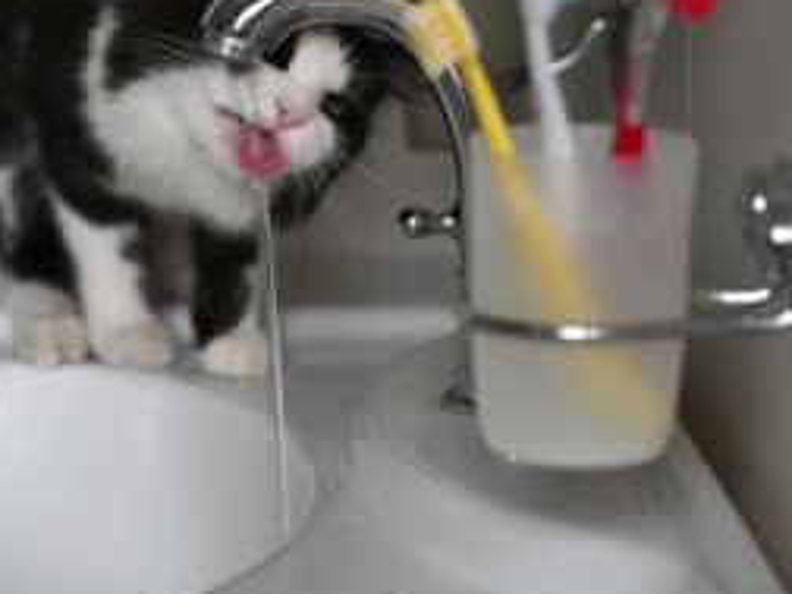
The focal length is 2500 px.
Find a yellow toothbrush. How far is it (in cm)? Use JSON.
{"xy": [523, 205], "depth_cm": 80.8}
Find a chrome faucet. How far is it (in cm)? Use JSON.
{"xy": [372, 11], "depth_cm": 89.8}
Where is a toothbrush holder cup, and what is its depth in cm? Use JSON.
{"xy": [573, 281], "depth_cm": 80.8}
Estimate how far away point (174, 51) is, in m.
1.28
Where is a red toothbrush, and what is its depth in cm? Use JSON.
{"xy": [655, 17], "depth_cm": 78.7}
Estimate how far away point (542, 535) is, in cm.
90.1
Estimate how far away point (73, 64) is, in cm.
136.5
